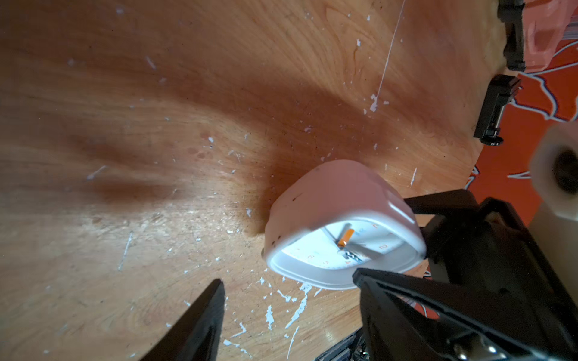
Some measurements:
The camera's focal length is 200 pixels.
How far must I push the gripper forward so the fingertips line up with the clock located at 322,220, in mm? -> 32 mm
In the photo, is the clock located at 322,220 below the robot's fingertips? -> no
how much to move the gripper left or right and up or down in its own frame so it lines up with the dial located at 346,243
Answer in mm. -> right by 46 mm, down by 39 mm
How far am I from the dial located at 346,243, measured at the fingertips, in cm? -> 9.0 cm
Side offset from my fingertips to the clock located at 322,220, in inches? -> right by 0.7 in
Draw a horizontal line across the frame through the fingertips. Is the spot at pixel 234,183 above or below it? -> above
